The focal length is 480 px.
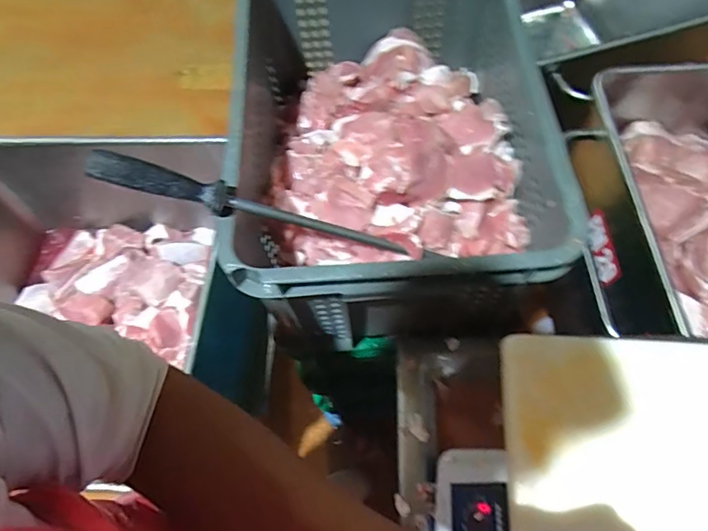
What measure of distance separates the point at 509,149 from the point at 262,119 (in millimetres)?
430

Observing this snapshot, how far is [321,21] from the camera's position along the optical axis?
31.12 inches

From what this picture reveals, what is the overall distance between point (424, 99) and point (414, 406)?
0.414 meters

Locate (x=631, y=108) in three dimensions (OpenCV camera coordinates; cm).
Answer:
(61.9, -35.0, 107.8)

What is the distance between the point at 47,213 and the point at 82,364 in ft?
3.693

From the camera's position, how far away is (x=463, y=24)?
0.808m

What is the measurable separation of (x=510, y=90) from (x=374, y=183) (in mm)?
234

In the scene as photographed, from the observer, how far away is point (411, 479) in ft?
1.704

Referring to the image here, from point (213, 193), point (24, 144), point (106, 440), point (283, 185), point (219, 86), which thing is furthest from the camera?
point (219, 86)

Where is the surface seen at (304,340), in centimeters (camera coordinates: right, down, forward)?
(-7.0, 10.6, 68.2)

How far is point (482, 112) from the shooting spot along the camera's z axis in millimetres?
592

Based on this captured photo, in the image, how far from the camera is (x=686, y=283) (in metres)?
0.870

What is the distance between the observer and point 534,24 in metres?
1.809

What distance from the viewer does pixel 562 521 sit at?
34.6 centimetres

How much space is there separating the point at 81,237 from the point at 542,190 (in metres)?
1.173

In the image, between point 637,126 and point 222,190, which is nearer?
point 222,190

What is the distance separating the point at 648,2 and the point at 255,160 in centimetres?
179.7

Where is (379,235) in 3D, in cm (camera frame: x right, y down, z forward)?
(2.9, -3.4, 54.6)

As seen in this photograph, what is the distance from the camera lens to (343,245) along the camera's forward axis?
58.2cm

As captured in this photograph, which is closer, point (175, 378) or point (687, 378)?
point (175, 378)

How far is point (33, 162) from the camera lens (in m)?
1.049

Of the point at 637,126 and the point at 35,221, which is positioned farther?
the point at 35,221

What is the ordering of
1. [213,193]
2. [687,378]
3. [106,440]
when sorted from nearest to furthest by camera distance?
[106,440]
[687,378]
[213,193]
